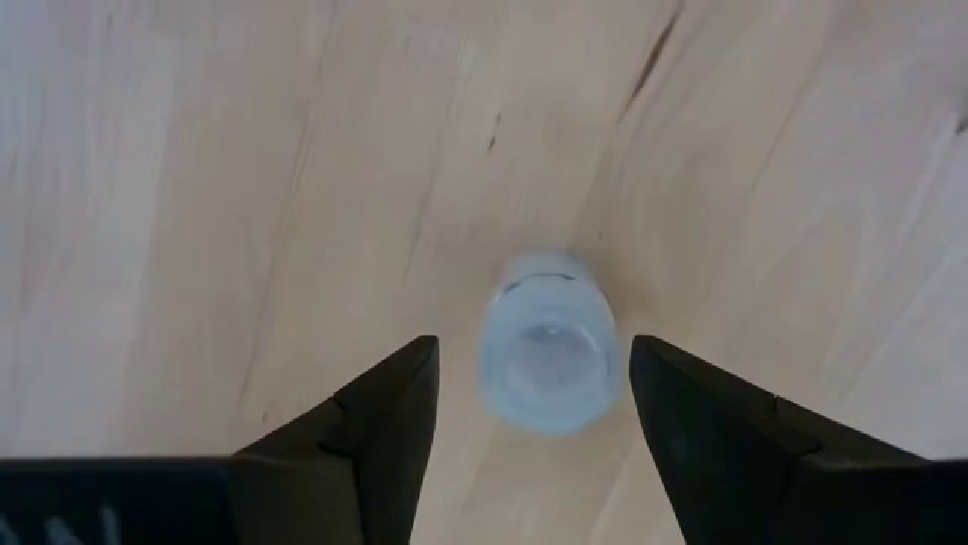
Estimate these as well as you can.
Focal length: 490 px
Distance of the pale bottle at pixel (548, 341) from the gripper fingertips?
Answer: 0.7 cm
